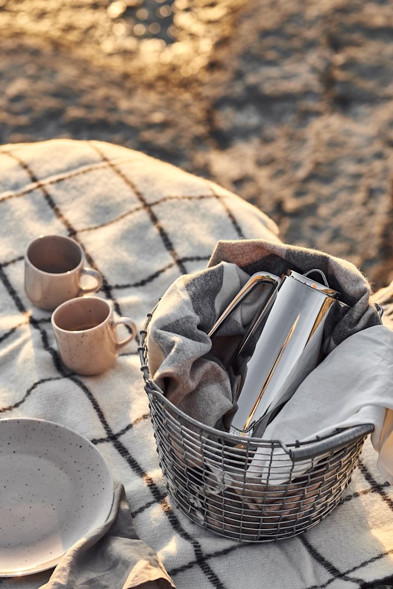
1. real length of the metal basket rim at column 288, row 447?
1: 0.5 meters 2: 0.3 meters
2
